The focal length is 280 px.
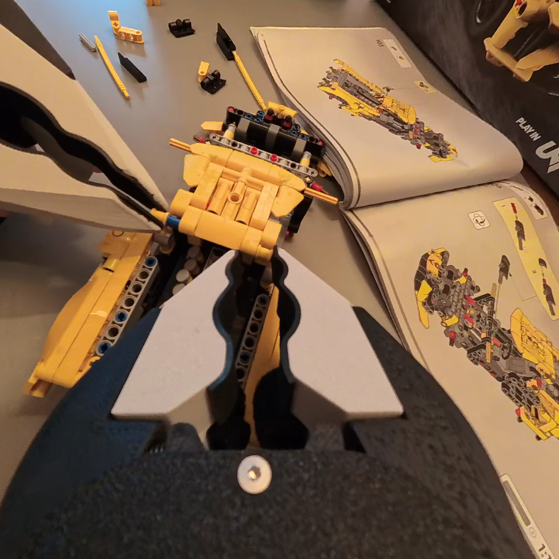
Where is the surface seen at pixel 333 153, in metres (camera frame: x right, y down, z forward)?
(0.043, -0.106, 0.241)

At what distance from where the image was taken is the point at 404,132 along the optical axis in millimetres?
278

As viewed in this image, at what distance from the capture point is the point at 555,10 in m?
0.28

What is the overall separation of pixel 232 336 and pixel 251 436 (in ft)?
0.17

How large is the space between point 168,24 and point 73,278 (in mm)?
302

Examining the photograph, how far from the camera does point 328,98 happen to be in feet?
0.96

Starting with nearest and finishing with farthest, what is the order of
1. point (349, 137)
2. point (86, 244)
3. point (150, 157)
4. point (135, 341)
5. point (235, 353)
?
point (135, 341) < point (235, 353) < point (86, 244) < point (150, 157) < point (349, 137)

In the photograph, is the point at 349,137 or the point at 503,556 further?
the point at 349,137

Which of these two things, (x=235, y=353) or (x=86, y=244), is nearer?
(x=235, y=353)

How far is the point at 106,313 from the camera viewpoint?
12.6 cm

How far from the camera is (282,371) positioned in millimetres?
73

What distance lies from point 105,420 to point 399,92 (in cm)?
39.7

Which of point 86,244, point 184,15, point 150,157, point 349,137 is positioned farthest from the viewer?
point 184,15

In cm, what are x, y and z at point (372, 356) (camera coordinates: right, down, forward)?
(2.5, 2.1, 7.9)

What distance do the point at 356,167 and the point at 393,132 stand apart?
0.262ft

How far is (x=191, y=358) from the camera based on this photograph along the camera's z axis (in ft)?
0.24

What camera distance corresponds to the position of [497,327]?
23.3 centimetres

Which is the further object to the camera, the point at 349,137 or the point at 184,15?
the point at 184,15

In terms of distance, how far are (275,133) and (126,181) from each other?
140 mm

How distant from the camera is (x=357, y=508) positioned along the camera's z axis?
4.6cm

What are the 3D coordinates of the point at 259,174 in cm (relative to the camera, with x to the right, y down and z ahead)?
(-1.2, -5.9, 15.7)

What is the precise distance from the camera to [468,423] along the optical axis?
0.06 metres

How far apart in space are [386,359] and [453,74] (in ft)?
1.41
